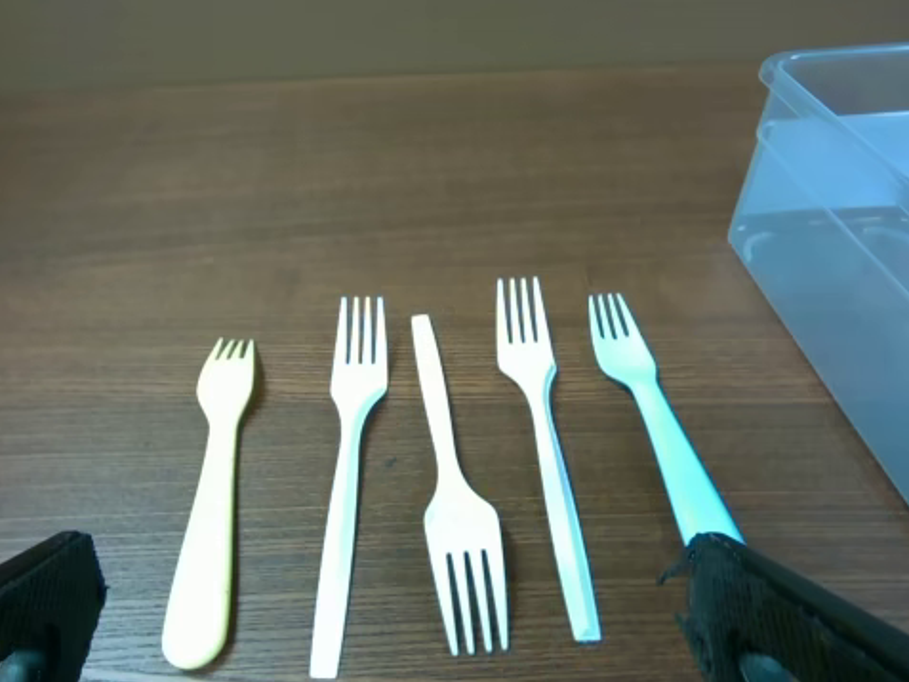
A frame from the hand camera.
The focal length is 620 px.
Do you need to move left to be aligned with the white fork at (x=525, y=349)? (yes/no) No
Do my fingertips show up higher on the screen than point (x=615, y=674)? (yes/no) Yes
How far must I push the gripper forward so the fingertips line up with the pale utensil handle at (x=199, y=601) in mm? 88 mm
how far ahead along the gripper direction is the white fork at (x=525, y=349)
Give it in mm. 200 mm
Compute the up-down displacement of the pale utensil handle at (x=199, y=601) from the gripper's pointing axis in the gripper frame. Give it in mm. Down: 109 mm
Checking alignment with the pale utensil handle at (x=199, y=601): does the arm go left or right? Left
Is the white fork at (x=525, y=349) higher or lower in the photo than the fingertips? Higher
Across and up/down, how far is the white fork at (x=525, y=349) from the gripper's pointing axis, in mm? Right: 62 mm / down: 63 mm
